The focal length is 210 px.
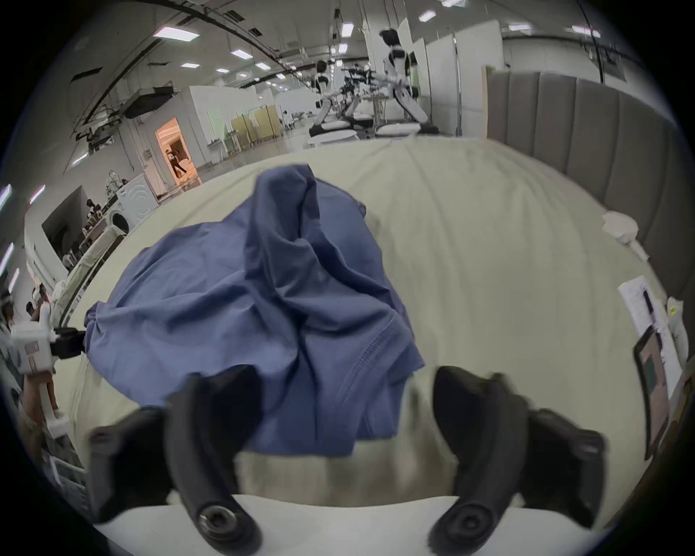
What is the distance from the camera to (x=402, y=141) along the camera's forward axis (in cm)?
62.8

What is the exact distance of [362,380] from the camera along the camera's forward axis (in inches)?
5.24

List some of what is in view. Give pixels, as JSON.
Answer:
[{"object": "tablet", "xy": [652, 388]}]

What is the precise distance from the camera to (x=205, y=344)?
15.1 centimetres

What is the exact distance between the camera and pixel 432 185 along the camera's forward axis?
0.312 meters

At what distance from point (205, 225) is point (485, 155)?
737 mm

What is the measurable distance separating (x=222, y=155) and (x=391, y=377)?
760.9cm

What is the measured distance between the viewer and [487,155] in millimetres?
444

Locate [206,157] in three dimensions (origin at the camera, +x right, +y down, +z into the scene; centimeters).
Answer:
(-456.0, -389.8, 484.9)

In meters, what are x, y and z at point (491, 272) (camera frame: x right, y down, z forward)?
(0.139, -0.006, 0.168)

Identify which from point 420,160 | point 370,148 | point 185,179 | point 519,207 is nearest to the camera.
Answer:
point 519,207

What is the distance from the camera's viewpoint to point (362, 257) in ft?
0.686

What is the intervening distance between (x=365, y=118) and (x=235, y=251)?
4635 millimetres

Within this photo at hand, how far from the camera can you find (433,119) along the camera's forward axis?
9.153 feet

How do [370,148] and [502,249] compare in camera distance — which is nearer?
[502,249]

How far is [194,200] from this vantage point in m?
0.581

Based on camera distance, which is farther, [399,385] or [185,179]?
[185,179]

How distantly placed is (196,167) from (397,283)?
7.916 metres
